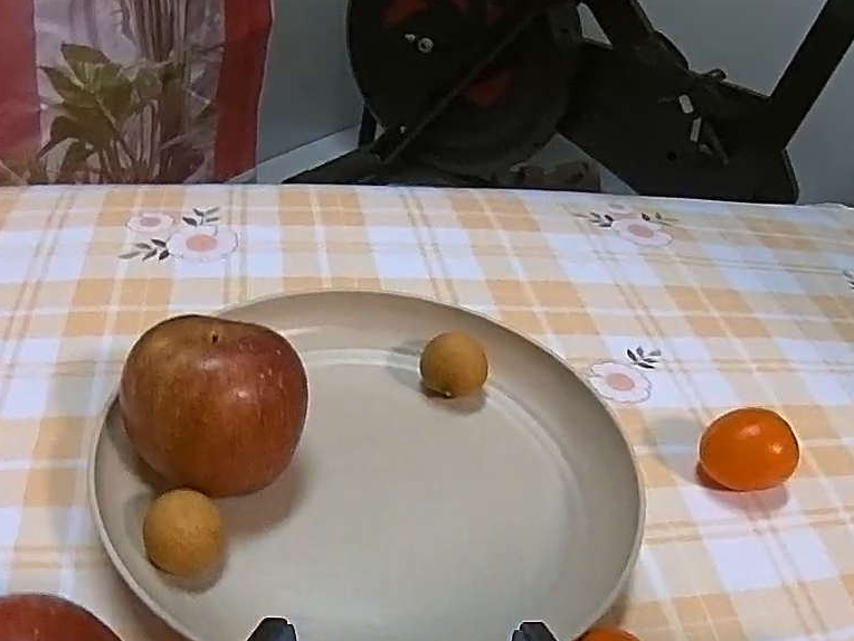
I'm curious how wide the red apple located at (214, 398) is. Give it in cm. I'd estimate 6 centimetres.
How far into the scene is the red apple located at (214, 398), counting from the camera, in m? About 0.26 metres from the camera.
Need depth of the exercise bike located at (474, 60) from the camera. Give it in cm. Somewhere near 130 centimetres.
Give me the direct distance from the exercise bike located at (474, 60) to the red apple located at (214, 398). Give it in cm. About 123 centimetres, straight-line.
